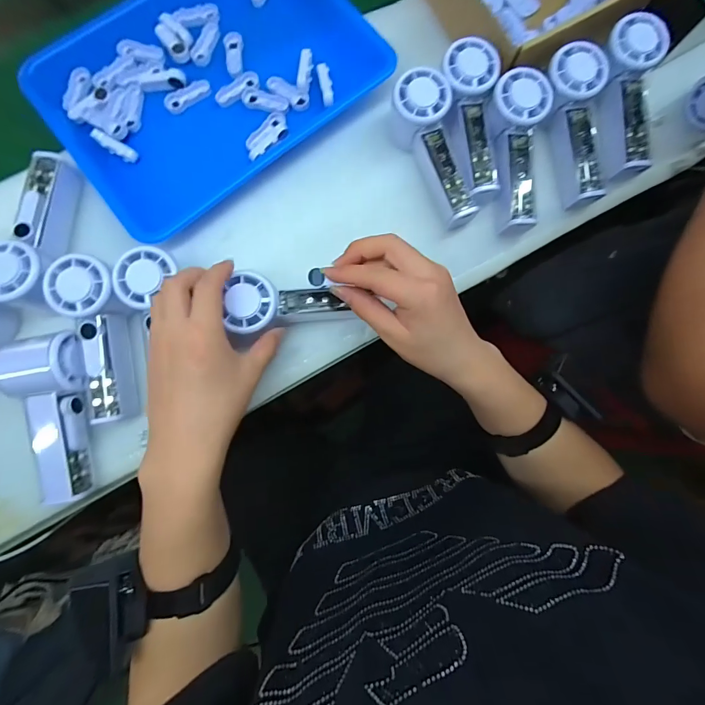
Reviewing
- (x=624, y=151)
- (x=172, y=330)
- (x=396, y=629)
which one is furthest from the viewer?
(x=624, y=151)

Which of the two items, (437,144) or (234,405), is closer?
(234,405)

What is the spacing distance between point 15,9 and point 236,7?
1.603 ft

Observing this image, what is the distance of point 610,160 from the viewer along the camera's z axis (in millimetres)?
389

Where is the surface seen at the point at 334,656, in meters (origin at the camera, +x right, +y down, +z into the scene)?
(-0.012, 0.205, 0.261)

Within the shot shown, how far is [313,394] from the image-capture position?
0.909 metres

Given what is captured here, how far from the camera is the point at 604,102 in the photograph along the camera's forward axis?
1.281 ft

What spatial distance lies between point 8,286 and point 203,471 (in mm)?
247

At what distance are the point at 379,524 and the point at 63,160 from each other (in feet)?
1.621

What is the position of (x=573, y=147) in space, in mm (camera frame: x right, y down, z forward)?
(233, -217, 371)

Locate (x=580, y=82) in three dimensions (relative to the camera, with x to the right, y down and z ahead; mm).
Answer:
(230, -273, 352)

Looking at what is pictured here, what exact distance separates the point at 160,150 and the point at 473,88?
33.8 centimetres

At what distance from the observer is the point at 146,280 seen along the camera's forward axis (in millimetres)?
332

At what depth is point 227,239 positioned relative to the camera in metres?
0.405

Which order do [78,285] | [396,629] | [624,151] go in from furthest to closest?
1. [624,151]
2. [78,285]
3. [396,629]

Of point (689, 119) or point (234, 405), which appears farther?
point (689, 119)

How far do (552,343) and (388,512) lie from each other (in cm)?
40.0

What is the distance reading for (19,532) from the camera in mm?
379

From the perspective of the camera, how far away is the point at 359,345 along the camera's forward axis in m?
0.393

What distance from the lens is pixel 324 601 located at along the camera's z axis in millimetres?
317

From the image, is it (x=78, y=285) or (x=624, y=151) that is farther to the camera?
(x=624, y=151)

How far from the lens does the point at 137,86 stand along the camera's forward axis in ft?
1.314

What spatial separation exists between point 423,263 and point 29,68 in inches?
18.58
